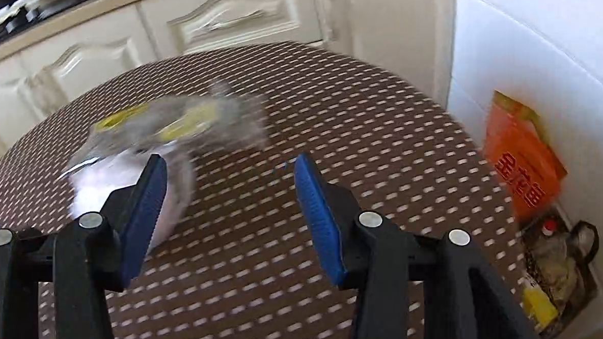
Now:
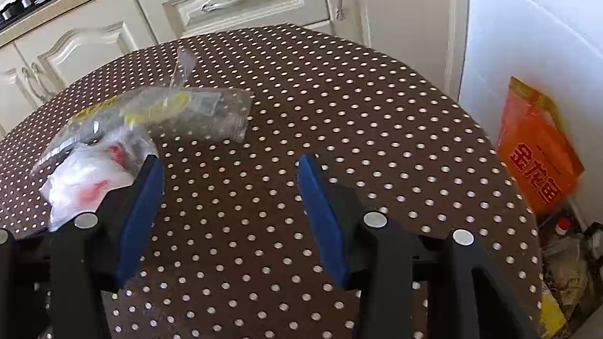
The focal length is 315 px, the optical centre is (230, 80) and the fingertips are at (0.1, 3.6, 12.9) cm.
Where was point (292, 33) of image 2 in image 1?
[295, 49]
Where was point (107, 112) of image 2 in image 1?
[133, 123]
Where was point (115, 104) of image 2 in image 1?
[138, 115]
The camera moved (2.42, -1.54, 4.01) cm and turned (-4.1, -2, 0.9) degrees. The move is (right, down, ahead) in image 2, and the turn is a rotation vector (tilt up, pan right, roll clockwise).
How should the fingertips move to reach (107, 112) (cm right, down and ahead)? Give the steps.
In image 1: (133, 123)
Lens distortion: too large to triangulate
Depth by eye ~ 25.4 cm
Right of the camera ~ -10.5 cm
Down from the camera ~ 2.8 cm
Offset = (right, down, depth) - fingertips = (-10.5, 2.8, 25.4) - (0.1, 3.6, 12.9) = (-10.6, -0.8, 12.5) cm
If I closed now, would that point be between the fingertips? no
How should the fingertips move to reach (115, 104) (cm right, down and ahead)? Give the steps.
In image 1: (138, 115)
Lens distortion: too large to triangulate
Depth by eye ~ 26.2 cm
Right of the camera ~ -10.1 cm
Down from the camera ~ 2.1 cm
Offset = (right, down, depth) - fingertips = (-10.1, 2.1, 26.2) - (0.1, 3.6, 12.9) = (-10.2, -1.5, 13.3) cm
If I closed now, would that point be between the fingertips? no
